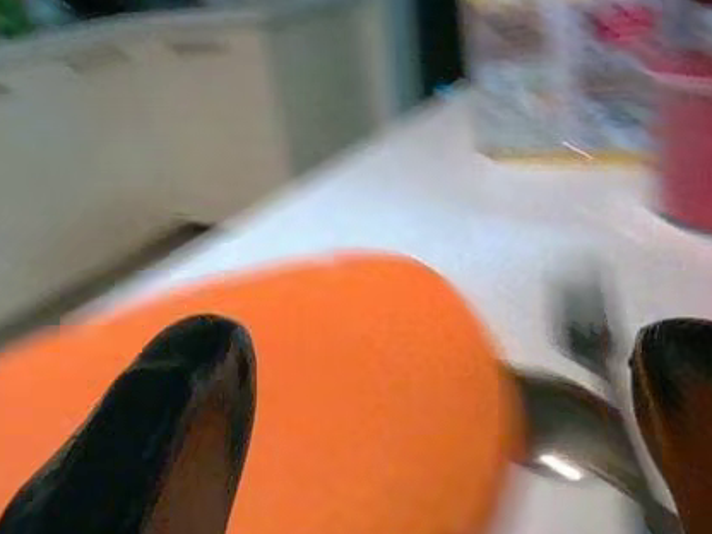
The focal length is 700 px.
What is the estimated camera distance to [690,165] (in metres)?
0.348

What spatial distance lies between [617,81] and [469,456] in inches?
12.55

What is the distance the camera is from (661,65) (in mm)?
374

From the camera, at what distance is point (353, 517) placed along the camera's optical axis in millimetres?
202

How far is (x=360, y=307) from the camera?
1.006 ft

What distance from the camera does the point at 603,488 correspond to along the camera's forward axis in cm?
20.7

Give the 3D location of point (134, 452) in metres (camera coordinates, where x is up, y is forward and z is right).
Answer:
(-0.017, 0.066, -0.021)

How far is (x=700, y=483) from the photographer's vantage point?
82 mm

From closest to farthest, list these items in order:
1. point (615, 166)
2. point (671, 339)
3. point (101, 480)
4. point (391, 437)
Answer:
point (101, 480), point (671, 339), point (391, 437), point (615, 166)

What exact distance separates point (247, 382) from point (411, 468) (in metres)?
0.130

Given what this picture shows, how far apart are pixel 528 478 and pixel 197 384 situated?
16.5cm

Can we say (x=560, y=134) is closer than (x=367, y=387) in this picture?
No

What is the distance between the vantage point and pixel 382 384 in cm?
25.9

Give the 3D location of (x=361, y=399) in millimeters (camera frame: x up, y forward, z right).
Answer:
(-48, 254, 2)

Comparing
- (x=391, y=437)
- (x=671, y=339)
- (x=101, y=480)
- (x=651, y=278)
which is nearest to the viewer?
(x=101, y=480)

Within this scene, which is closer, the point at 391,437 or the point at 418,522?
the point at 418,522

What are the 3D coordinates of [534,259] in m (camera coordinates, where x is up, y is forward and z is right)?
(0.004, 0.355, 0.092)

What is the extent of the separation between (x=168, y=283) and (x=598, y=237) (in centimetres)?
23.5

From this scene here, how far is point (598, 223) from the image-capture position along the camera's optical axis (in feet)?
1.264

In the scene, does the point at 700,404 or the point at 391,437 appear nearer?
the point at 700,404

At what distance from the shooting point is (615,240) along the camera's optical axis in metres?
0.362

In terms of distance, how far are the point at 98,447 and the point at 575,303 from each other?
0.266m

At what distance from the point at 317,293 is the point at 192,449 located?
25.2 cm
